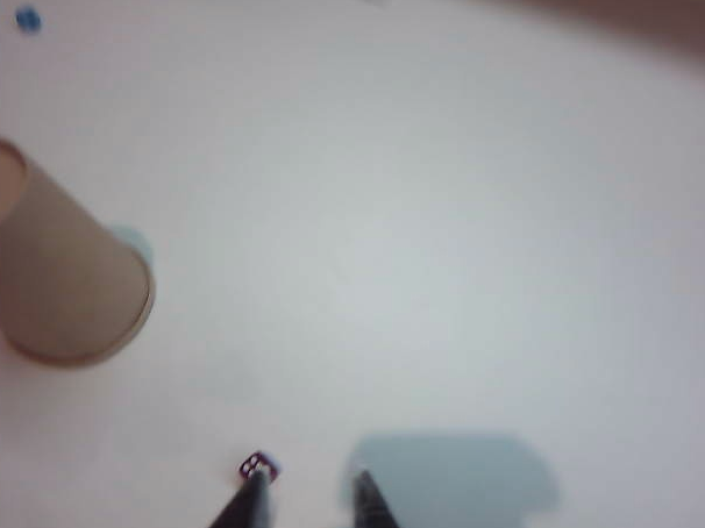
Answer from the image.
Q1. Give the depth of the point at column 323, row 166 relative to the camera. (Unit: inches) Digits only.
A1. 12.5

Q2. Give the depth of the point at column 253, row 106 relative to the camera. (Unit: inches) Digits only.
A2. 13.6

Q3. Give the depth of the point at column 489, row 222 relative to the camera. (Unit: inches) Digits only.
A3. 11.5

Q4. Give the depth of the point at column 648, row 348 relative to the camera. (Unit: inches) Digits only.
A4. 9.9

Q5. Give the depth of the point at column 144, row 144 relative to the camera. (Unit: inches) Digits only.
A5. 13.0

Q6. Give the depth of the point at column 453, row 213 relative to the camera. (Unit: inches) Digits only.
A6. 11.6

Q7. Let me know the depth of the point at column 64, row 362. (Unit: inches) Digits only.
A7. 10.1

